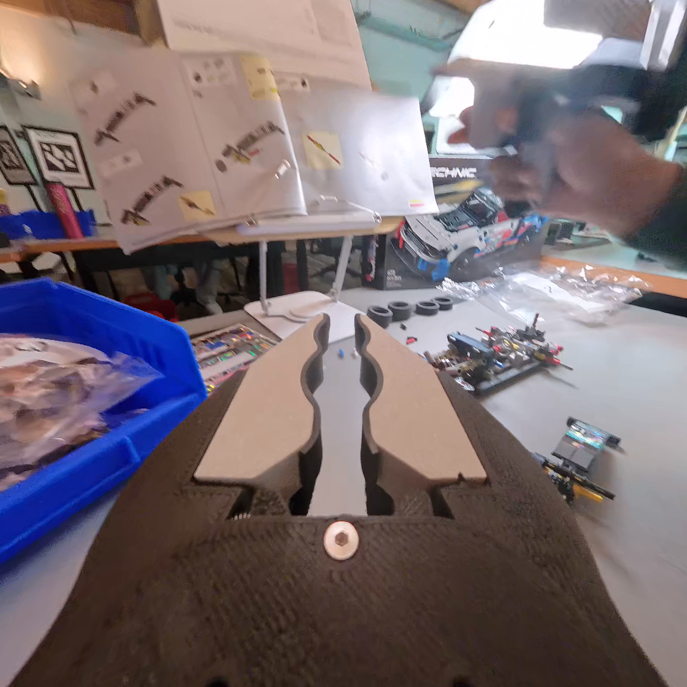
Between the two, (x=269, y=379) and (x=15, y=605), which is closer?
(x=269, y=379)

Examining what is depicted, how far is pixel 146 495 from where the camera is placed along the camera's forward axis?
0.198 feet

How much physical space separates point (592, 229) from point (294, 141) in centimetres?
118.5

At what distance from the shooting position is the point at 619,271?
562mm

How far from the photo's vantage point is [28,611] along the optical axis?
0.157m

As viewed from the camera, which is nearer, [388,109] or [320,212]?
[320,212]

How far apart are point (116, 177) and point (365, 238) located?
1.440 feet

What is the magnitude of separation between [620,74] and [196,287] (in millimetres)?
2265

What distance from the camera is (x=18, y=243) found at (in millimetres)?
1220

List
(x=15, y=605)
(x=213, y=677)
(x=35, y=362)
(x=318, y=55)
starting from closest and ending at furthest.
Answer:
(x=213, y=677), (x=15, y=605), (x=35, y=362), (x=318, y=55)

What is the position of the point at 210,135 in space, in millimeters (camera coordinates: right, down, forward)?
(-160, -250, 346)

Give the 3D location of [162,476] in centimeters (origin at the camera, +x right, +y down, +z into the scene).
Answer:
(-4.0, 3.0, 6.4)

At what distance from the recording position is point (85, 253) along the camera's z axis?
1.257 metres

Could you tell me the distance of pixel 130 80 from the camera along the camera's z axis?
322 mm

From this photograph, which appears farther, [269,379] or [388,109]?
[388,109]

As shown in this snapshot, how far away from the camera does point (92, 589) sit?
0.155 ft

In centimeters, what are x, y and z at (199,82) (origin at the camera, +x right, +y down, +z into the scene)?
(-16.9, -30.7, 33.8)

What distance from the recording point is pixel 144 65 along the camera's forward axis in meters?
0.323

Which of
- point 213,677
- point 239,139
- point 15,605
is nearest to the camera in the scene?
point 213,677

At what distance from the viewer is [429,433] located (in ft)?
0.244

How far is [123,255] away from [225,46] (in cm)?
131.4

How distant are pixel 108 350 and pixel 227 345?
137mm

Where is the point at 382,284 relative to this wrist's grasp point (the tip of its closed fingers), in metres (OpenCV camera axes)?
(0.088, -0.119, 0.499)

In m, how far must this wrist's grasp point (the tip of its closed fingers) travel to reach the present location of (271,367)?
0.065

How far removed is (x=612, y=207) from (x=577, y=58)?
445 mm

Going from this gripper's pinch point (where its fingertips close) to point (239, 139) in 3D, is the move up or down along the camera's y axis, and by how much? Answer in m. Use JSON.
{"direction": "up", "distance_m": 0.238}

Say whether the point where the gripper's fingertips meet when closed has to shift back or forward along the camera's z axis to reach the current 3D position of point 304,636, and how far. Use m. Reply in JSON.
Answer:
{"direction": "back", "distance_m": 0.112}
